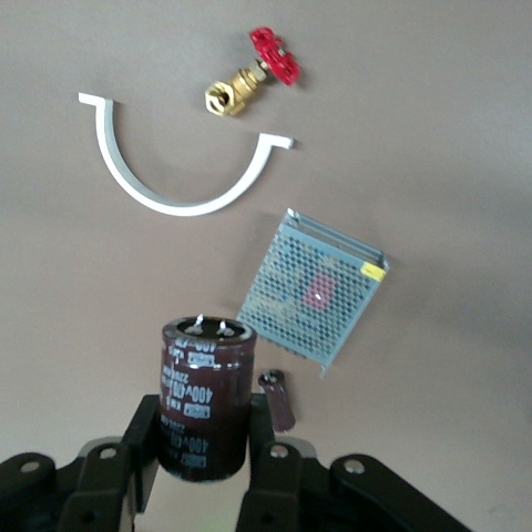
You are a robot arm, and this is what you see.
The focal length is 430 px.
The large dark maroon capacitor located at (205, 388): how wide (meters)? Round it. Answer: 0.03 meters
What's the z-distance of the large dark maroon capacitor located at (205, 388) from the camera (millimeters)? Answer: 126 millimeters
